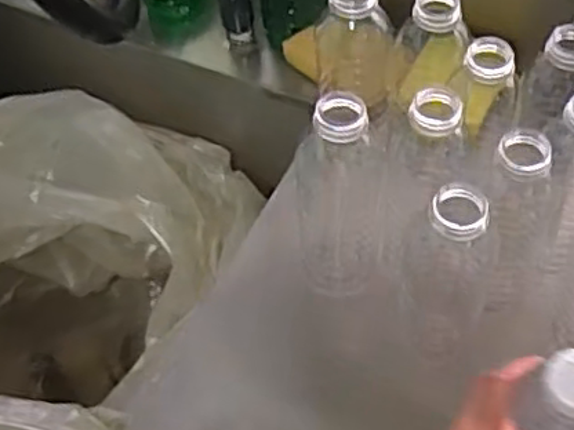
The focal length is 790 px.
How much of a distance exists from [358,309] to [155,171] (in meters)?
0.235

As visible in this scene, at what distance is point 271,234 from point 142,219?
148 millimetres

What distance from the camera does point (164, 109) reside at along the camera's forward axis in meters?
0.789

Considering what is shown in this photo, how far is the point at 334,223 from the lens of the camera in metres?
0.560

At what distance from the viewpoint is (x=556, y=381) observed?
1.182 feet

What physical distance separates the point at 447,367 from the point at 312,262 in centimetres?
12.7

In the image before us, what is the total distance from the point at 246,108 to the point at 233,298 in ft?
0.806

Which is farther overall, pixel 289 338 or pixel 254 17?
pixel 254 17

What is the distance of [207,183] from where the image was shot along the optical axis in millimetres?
786

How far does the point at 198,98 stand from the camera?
0.776 metres

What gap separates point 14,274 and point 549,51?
73.1 cm

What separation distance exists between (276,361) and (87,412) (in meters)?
0.216

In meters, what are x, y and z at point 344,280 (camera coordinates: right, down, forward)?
(0.044, 0.049, 0.592)

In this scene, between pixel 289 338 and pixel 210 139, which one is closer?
pixel 289 338

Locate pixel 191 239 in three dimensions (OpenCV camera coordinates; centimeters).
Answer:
(-8.3, 2.2, 72.3)

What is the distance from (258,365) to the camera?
56.4cm

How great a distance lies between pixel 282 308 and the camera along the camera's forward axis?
22.90 inches

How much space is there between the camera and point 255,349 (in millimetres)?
568

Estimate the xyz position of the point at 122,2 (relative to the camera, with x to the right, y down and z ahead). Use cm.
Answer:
(-13.7, -18.1, 70.4)

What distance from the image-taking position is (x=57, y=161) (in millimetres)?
745
